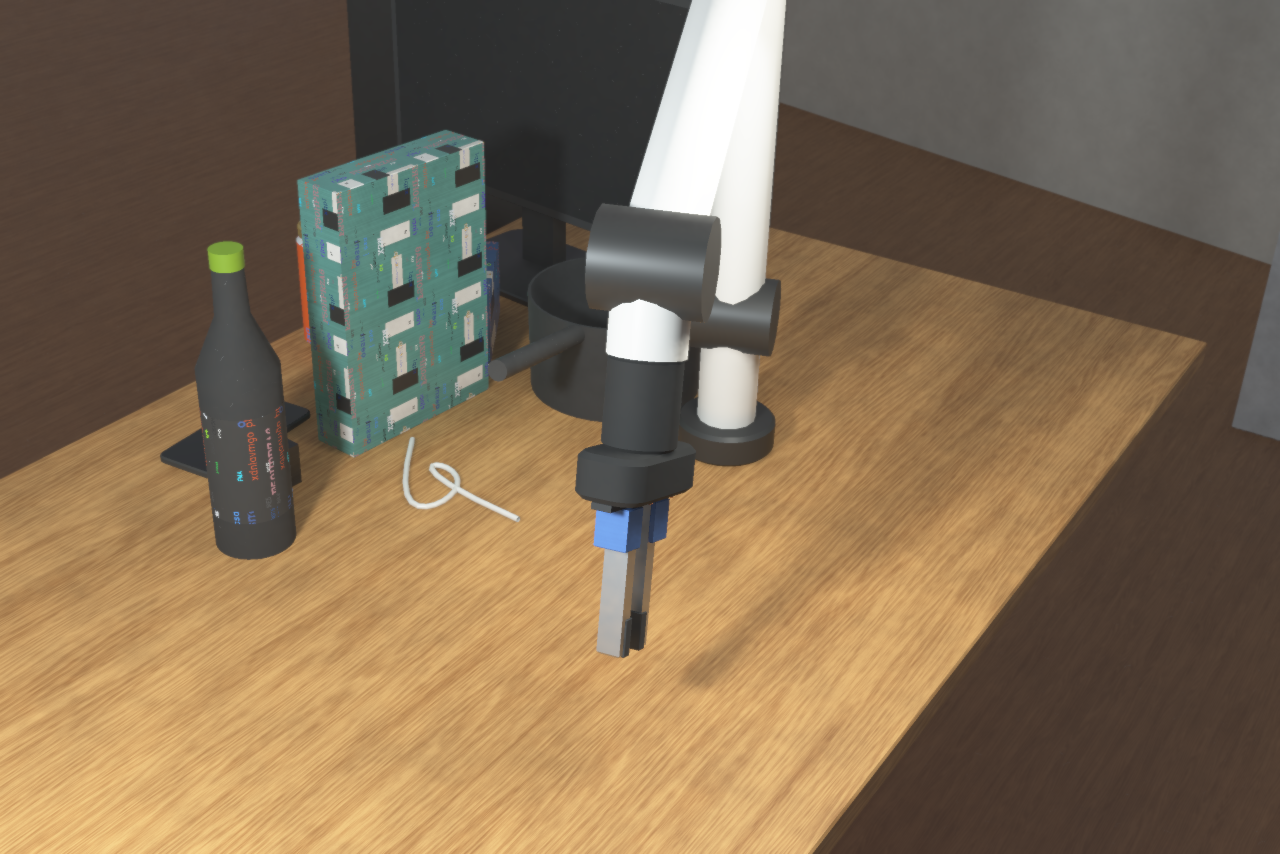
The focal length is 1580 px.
[request] Distance from camera: which is greater, the monitor near (539, 104) or the bottle near (243, 420)?
[reply] the monitor
[request] distance from the box near (396, 288) to the bottle near (243, 420), in m?
[reply] about 0.27 metres
[request] Find the difference in distance from the camera, pixel (1197, 158) versus pixel (773, 734). [m]
[reply] about 3.01 metres
[request] Which is at less depth: pixel (1106, 32) or the box near (396, 288)?
[reply] the box near (396, 288)
[request] What distance separates pixel (756, 303) from the camera, in m?
[reply] about 1.59 metres
[request] What is the depth value of pixel (782, 671), in m?
[reply] about 1.37 metres
[request] How much distance separates the camera from pixel (503, 300), in m?
[reply] about 2.01 metres
